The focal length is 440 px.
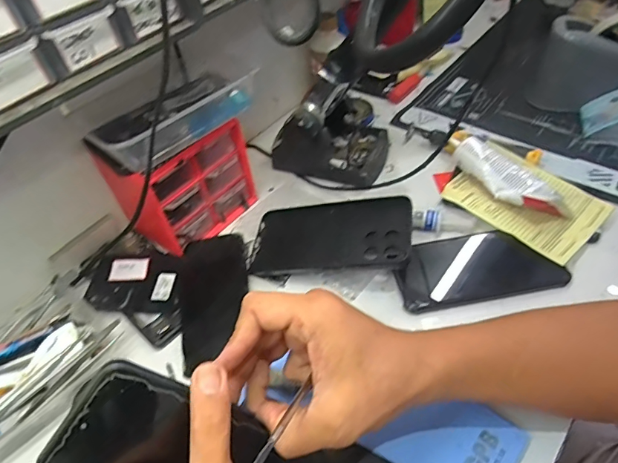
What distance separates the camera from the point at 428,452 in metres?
0.338

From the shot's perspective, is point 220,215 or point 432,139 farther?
point 432,139

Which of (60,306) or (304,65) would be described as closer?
(60,306)

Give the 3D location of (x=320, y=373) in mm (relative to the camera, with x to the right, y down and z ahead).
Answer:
(7, 85, 265)

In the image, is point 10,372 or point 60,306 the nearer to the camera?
point 10,372

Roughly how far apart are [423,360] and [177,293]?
26.7cm

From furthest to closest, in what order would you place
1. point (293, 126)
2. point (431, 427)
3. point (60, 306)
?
point (293, 126) → point (60, 306) → point (431, 427)

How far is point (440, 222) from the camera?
1.591 feet

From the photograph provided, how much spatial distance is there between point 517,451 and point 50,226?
0.482 meters

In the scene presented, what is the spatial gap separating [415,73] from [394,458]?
0.577 metres

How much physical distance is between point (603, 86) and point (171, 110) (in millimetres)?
575

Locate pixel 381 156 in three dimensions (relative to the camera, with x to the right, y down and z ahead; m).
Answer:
(0.093, -0.097, 0.569)

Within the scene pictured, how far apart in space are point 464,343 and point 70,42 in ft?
1.082

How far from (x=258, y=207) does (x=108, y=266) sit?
0.597 ft

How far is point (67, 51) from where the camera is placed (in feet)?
0.968

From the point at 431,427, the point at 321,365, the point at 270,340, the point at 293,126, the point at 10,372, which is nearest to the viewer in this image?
the point at 321,365

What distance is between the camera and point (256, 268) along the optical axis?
474 mm

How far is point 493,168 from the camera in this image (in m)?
0.501

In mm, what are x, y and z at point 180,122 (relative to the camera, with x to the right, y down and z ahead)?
(-132, -113, 455)

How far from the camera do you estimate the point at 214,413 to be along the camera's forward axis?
242 mm

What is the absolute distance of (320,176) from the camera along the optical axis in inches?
22.00

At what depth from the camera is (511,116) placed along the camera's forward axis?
62.5 cm

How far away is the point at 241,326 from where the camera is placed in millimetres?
276
